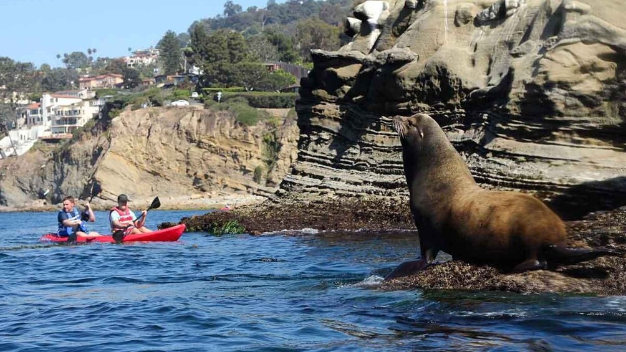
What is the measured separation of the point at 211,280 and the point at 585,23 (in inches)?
350

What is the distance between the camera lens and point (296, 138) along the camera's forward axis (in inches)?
2643

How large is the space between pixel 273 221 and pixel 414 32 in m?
5.85

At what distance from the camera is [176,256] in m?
15.9

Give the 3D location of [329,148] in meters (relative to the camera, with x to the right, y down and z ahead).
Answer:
(0.42, -0.70, 23.20)

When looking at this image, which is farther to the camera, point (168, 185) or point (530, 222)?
point (168, 185)

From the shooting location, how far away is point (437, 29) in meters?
21.7

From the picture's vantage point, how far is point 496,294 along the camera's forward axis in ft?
27.1

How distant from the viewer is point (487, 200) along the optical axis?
858cm

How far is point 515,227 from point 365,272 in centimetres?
351

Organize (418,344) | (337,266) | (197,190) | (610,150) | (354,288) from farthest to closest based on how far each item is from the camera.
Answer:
(197,190) > (610,150) > (337,266) > (354,288) > (418,344)

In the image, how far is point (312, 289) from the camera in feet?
33.1

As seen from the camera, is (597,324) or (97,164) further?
(97,164)

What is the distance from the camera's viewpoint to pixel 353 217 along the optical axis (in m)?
19.6

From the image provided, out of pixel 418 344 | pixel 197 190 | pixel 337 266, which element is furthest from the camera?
pixel 197 190

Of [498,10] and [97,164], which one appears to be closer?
[498,10]

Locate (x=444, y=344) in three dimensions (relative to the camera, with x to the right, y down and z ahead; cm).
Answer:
(96, 124, 672)

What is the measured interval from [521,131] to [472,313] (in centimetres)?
990

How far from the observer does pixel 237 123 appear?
7169cm

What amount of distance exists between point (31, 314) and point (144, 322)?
1.51 meters

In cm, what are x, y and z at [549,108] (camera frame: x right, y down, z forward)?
(428, -122, 1655)

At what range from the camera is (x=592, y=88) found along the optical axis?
52.9ft

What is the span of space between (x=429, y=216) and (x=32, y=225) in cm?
3642
